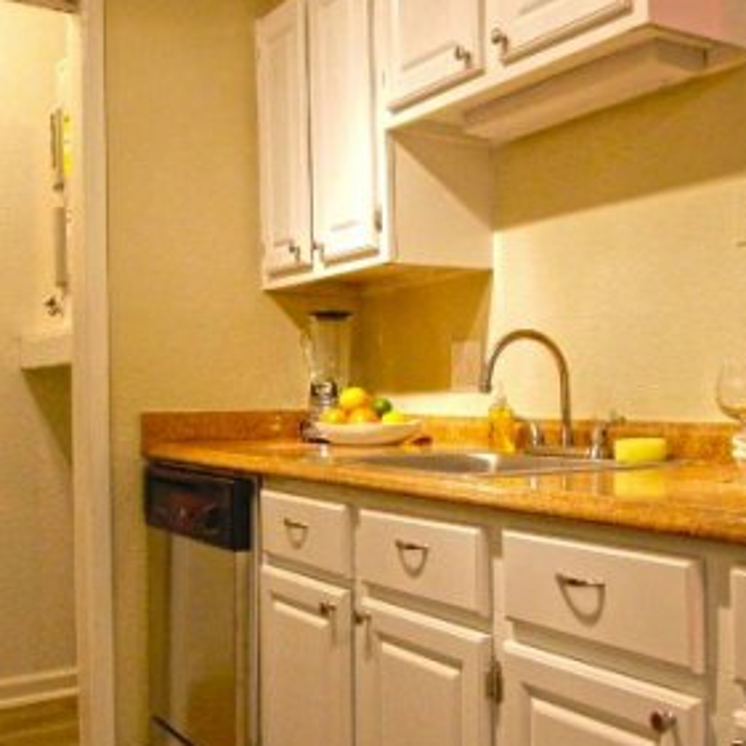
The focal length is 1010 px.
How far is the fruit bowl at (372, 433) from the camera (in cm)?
266.6
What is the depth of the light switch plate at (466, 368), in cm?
279.2
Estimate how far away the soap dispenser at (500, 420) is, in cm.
242.4
